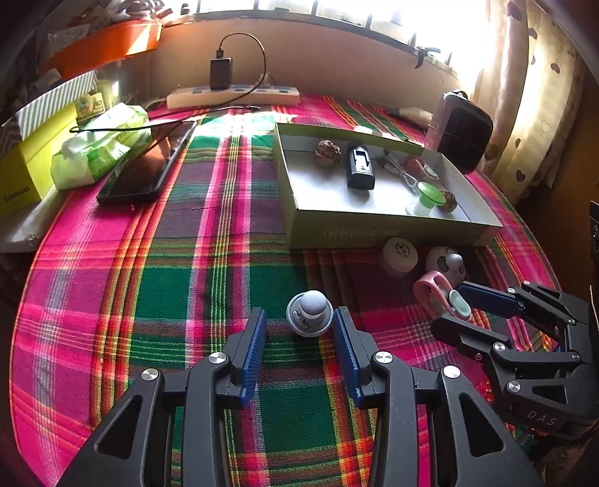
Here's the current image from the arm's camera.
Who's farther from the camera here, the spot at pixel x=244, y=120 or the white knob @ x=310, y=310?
The spot at pixel x=244, y=120.
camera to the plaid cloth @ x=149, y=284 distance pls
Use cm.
12.7 cm.
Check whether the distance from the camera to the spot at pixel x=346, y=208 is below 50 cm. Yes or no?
Yes.
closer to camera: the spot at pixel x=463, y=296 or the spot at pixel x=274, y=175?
The spot at pixel x=463, y=296.
